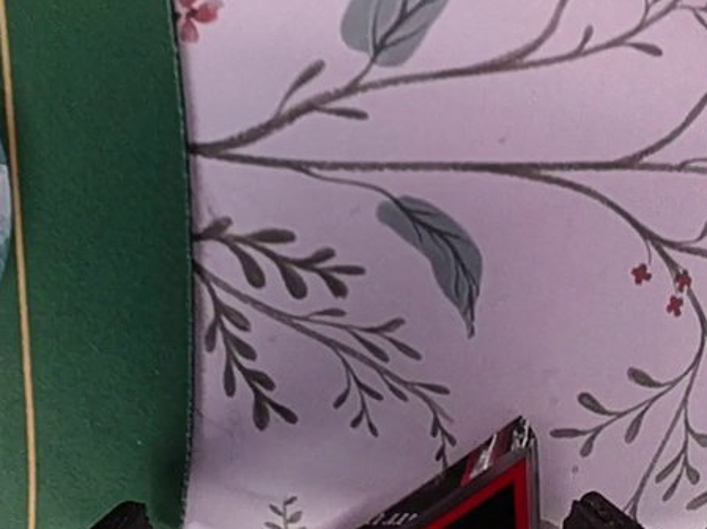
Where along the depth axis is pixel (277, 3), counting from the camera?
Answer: Pixel (277, 3) sits about 8.5 cm away.
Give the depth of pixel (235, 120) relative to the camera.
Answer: Estimated at 8.8 cm.
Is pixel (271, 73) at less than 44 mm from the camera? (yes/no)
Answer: No.
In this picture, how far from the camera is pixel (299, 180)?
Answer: About 9.0 cm.
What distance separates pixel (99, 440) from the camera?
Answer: Somewhere near 9.7 cm.
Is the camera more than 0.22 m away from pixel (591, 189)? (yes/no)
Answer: No.
